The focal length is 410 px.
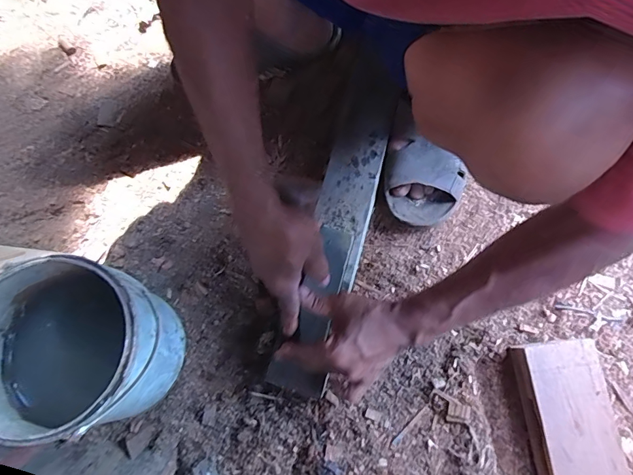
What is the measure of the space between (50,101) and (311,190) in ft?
1.875

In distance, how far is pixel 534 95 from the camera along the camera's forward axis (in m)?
0.218

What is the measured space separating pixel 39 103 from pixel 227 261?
45.1 cm

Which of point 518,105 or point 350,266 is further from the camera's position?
point 350,266

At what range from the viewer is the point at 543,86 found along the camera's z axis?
0.216 meters

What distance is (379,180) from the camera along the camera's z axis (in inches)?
23.33

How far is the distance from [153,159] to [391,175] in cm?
37.9

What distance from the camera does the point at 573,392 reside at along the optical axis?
19.56 inches

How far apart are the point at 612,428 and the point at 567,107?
465 mm

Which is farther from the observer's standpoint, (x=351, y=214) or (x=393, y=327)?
(x=351, y=214)

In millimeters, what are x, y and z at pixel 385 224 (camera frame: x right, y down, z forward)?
(102, -20, 595)

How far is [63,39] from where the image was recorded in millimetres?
745

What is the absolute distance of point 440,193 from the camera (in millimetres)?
596

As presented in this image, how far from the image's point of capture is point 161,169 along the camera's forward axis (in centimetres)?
65.1

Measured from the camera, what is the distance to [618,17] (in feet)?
0.602

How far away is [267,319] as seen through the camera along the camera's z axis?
1.880ft

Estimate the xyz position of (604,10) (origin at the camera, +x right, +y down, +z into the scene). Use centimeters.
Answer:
(13.0, -10.2, 18.2)

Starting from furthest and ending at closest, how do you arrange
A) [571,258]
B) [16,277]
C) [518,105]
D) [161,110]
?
[161,110], [16,277], [571,258], [518,105]

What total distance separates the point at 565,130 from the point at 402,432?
433 mm

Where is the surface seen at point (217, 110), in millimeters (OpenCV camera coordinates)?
(-85, -109, 349)

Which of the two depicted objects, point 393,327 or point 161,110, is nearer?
point 393,327

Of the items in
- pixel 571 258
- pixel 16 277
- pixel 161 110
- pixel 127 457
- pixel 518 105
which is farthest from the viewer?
pixel 161 110

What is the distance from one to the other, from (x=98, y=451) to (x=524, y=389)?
0.552 metres
